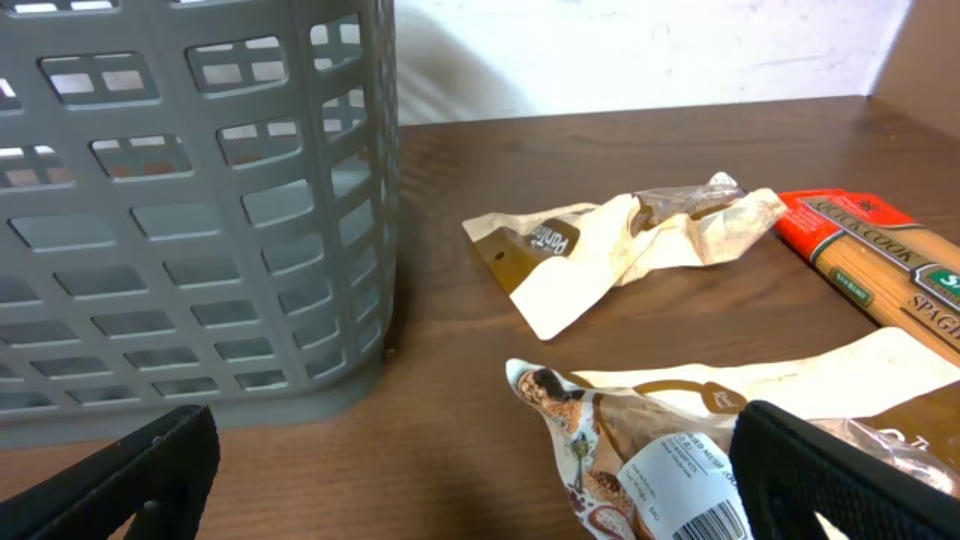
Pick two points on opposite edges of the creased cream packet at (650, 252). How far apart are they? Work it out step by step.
Actual span ≈ 17.9 cm
Endpoints: (497, 280), (762, 233)
Apparent span = √((762 − 497)² + (280 − 233)²) = 269 px
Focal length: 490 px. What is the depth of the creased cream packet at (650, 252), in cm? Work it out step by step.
Distance from the camera = focal length × actual span / apparent span = 490 × 17.9 / 269 = 32.6 cm
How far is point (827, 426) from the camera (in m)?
0.24
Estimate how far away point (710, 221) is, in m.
0.33
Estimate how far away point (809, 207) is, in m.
0.36
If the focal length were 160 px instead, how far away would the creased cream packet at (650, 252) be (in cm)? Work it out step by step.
Distance from the camera = focal length × actual span / apparent span = 160 × 17.9 / 269 = 10.6 cm
